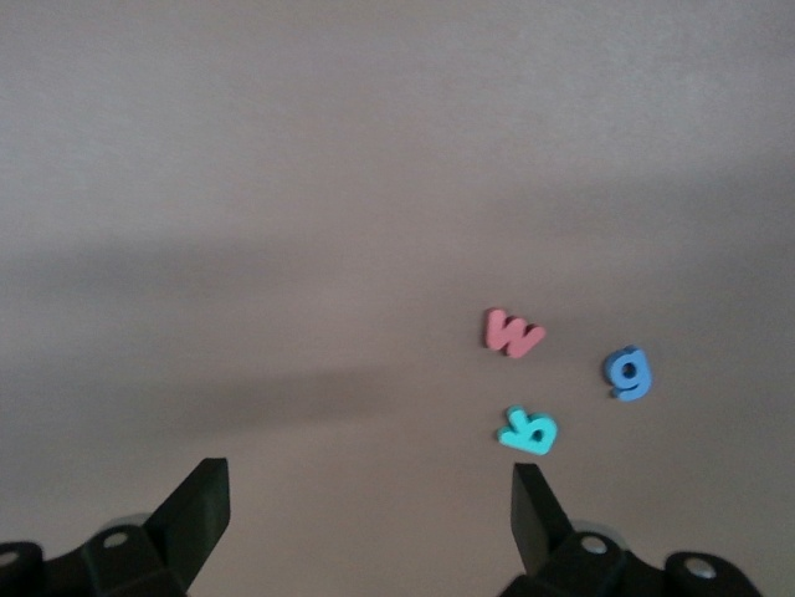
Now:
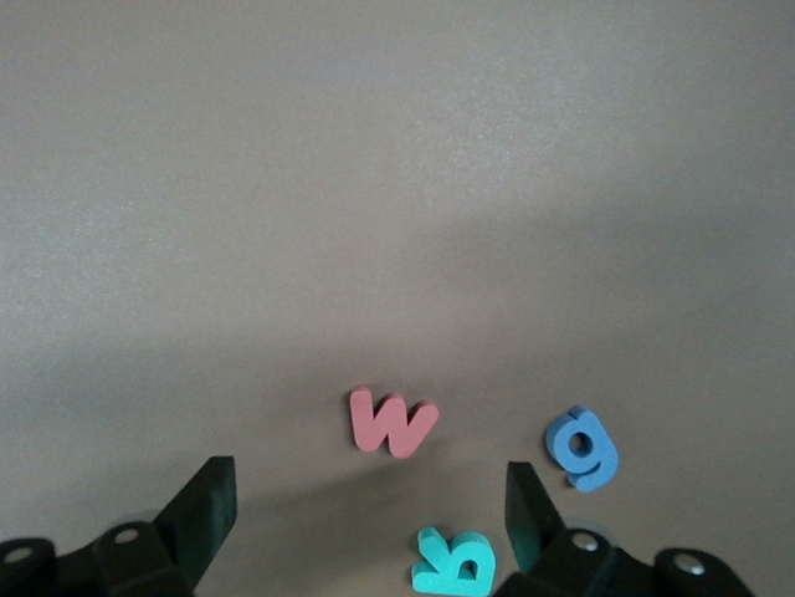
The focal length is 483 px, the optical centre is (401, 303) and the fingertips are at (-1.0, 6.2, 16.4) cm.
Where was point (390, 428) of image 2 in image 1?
[511, 338]
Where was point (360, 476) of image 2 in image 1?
[482, 365]
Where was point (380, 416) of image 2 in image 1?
[507, 329]
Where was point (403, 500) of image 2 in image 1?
[505, 385]
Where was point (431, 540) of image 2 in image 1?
[517, 413]
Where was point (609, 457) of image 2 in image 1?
[646, 380]
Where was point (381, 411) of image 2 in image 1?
[508, 325]
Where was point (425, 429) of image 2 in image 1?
[533, 342]
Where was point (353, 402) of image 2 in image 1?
[491, 317]
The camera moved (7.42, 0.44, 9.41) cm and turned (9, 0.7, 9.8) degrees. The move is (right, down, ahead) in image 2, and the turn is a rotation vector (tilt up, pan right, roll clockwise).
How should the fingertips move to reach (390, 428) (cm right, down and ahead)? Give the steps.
In image 1: (511, 338)
Lens distortion: small
Corrected for the turn = (511, 338) rotated by (-9, -0.7, -9.8) degrees = (518, 396)
Parallax in x = 518 - 390 = 128 px
Pixels from centre = 518 - 401 = 117 px
Depth = (focal length * move right - pixels from centre * move ahead) / parallax = (483 * 7.42 - 117 * 9.41) / 128 = (3583.86 - 1100.97) / 128 = 2482.89 / 128 = 19.4 cm
Right of the camera = (x - centre x) * depth / focal length = (390 - 401) * 19.4 / 483 = -0.4 cm
Down from the camera = (y - centre y) * depth / focal length = (428 - 303) * 19.4 / 483 = 5.0 cm
Offset = (right, down, depth) - fingertips = (-0.4, 5.0, 19.4) - (-1.0, 6.2, 16.4) = (0.6, -1.2, 3.0) cm
Would the fingertips close on that exact spot? no
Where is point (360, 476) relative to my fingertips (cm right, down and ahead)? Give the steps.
In image 1: (482, 365)
Lens distortion: small
Corrected for the turn = (482, 365) rotated by (-9, -0.7, -9.8) degrees = (495, 429)
Parallax in x = 495 - 360 = 135 px
Pixels from centre = 495 - 401 = 94 px
Depth = (focal length * move right - pixels from centre * move ahead) / parallax = (483 * 7.42 - 94 * 9.41) / 135 = (3583.86 - 884.54) / 135 = 2699.32 / 135 = 20.0 cm
Right of the camera = (x - centre x) * depth / focal length = (360 - 401) * 20.0 / 483 = -1.7 cm
Down from the camera = (y - centre y) * depth / focal length = (476 - 303) * 20.0 / 483 = 7.2 cm
Offset = (right, down, depth) - fingertips = (-1.7, 7.2, 20.0) - (-1.0, 6.2, 16.4) = (-0.7, 1.0, 3.6) cm
Would the fingertips close on that exact spot? no
